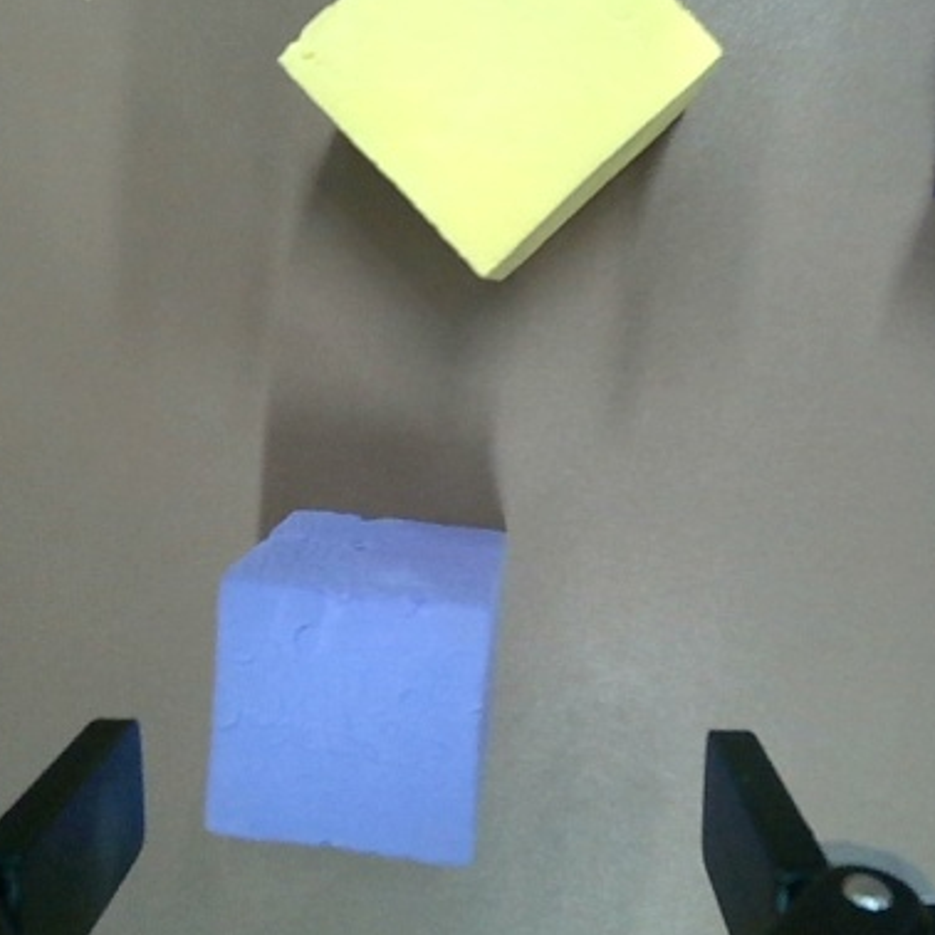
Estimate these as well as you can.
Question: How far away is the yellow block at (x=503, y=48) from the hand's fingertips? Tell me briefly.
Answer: approx 0.135 meters

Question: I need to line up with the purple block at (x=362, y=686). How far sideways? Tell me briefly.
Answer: About 0.016 meters to the left, I think.

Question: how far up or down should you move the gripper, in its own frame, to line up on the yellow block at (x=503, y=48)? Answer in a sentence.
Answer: It's 0.131 meters up in the gripper's frame.

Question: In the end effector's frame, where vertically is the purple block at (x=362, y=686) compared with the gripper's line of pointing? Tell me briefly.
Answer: Roughly 0.002 meters up.

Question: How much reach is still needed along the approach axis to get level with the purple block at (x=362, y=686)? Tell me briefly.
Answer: Close to 0.038 meters.

